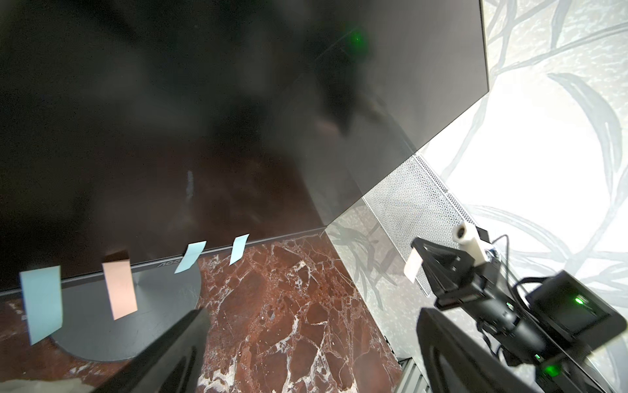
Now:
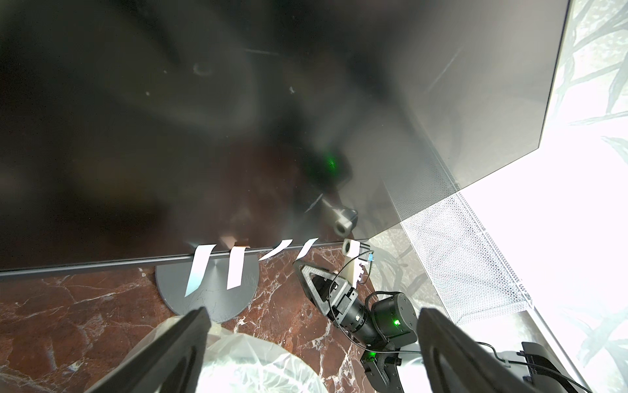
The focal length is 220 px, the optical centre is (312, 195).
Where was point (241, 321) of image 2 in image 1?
hidden
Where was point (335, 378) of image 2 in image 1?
[306, 379]
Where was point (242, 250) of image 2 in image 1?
[126, 266]
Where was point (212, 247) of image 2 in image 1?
[59, 272]
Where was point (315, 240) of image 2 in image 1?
[243, 234]
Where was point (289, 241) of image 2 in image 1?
[200, 241]
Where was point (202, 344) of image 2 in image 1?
on the gripper
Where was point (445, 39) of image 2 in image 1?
out of view
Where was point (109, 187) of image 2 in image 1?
out of view
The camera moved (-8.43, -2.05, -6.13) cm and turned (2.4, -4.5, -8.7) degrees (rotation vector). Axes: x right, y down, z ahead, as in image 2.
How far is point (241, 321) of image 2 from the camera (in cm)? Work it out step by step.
In image 1: hidden, so can't triangulate
Estimated depth ≈ 43.4 cm
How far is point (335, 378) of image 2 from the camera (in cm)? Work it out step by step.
In image 1: (306, 379)
Lens distortion: small, but non-square pixels can throw off triangulation
Estimated depth ≈ 50.4 cm
